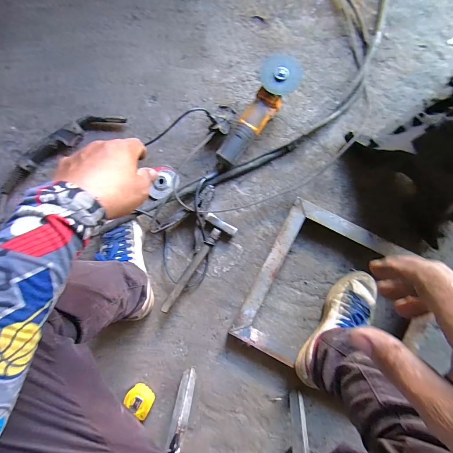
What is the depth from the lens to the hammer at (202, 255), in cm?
67.0
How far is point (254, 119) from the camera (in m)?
0.64
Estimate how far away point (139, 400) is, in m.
0.63
